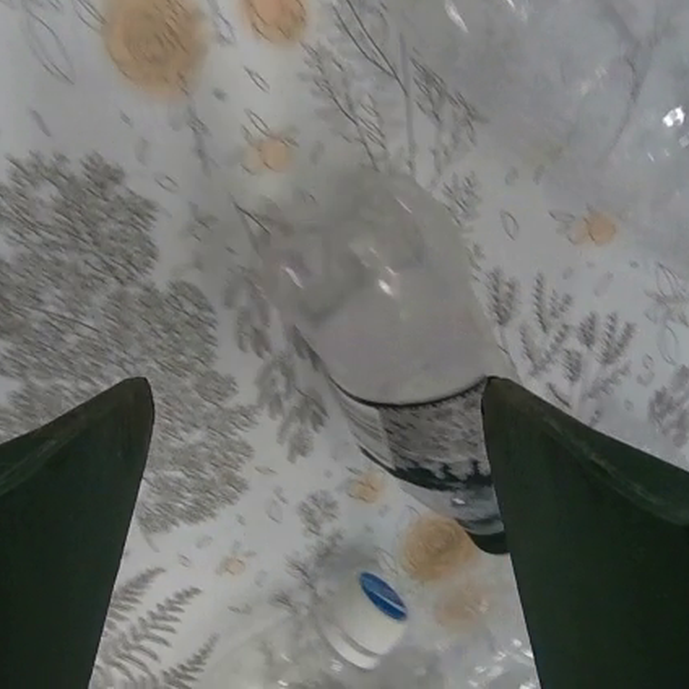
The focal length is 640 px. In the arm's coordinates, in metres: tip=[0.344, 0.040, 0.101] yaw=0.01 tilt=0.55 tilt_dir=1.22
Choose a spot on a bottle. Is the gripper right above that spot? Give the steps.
Bottle: at (371, 270)
Going straight down, the gripper lands at: (268, 276)
Gap right in the picture ≈ 0.023 m
Gap up in the picture ≈ 0.017 m
Picture right, in the arm's axes = (cos(yaw), sin(yaw)) = (cos(0.01), sin(0.01)) = (1.000, 0.010)
Picture up, in the arm's axes = (-sin(yaw), cos(yaw)) = (-0.010, 1.000)
Move = gap right · picture right + gap up · picture up = 0.023 · (1.000, 0.010) + 0.017 · (-0.010, 1.000) = (0.023, 0.017) m
Goal = tip + move = (0.344, 0.040) + (0.023, 0.017) = (0.367, 0.057) m
Distance to move = √(0.023² + 0.017²) = 0.029 m
Lined up (within 0.02 m)? 0.029 ≥ 0.02, so no
